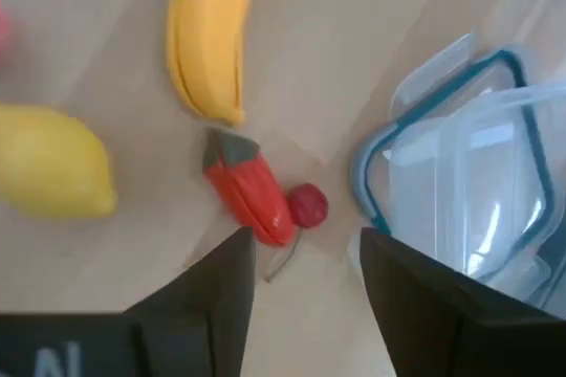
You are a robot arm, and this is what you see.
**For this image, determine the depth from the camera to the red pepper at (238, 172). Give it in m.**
Approximately 0.168 metres.

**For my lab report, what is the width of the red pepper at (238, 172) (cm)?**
Close to 3.0 centimetres.

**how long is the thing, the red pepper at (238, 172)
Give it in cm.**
About 7.2 centimetres.

